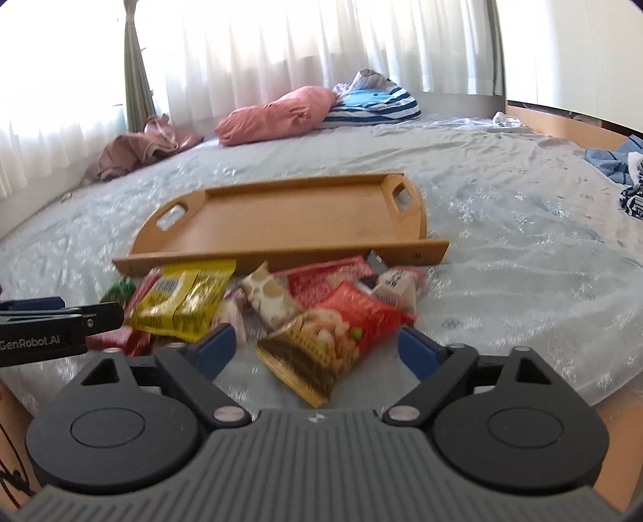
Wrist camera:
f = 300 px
**Question:** Check whether the distance from the camera to the spot at pixel (439, 318) exceeds 10 cm.
**Answer:** Yes

**Question:** Work out how far the spot at pixel (334, 196) is from the camera's viewpoint.
**Answer:** 44.3 cm

**Question:** Need depth of the spot at pixel (479, 158) from the camera.
**Answer:** 60.8 cm

**Question:** distance the spot at pixel (545, 246) and the spot at pixel (326, 292)
**Answer:** 23.9 cm

**Question:** Please verify whether the lens is less than 40 cm from the spot at pixel (483, 267).
**Answer:** Yes

**Question:** Work out how far the spot at pixel (326, 292) is from the camera's viewpoint.
**Answer:** 23.0 cm

